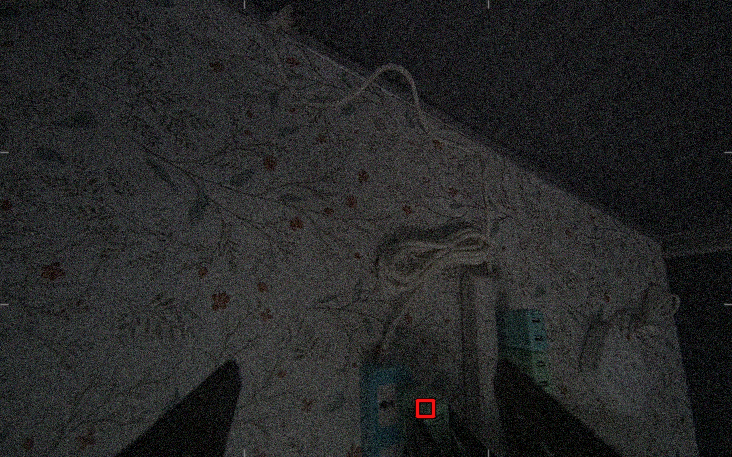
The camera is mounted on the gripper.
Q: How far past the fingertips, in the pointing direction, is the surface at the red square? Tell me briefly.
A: Estimated 2.6 inches.
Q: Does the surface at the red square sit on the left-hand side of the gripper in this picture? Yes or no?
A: no
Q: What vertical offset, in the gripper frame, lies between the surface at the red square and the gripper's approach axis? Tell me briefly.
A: 5.3 inches down relative to the gripper axis.
